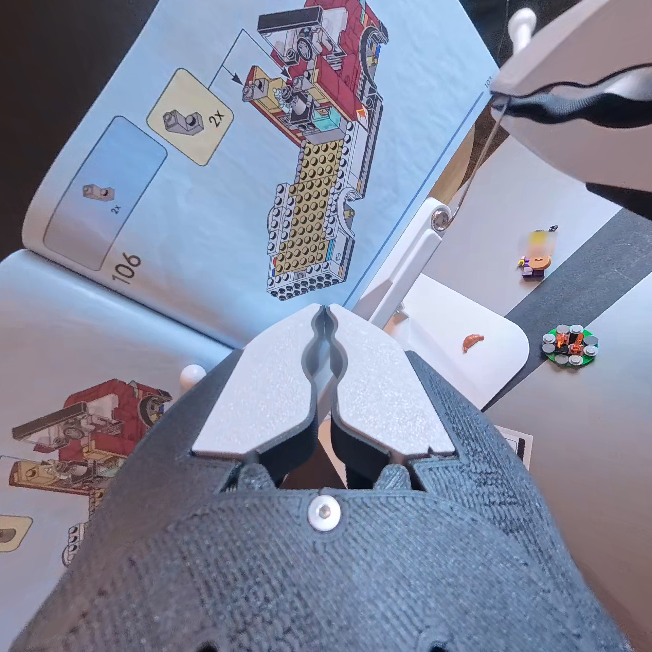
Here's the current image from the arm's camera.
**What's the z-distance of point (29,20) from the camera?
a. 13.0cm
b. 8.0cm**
b.

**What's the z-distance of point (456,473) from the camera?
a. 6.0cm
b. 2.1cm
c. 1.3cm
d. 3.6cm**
a.

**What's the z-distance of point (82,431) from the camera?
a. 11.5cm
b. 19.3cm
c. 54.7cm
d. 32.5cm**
a.

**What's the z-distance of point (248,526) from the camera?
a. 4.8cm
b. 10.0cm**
a.

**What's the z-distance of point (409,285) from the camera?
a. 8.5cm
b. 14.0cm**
b.

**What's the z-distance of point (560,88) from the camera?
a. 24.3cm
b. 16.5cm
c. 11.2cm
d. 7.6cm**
c.

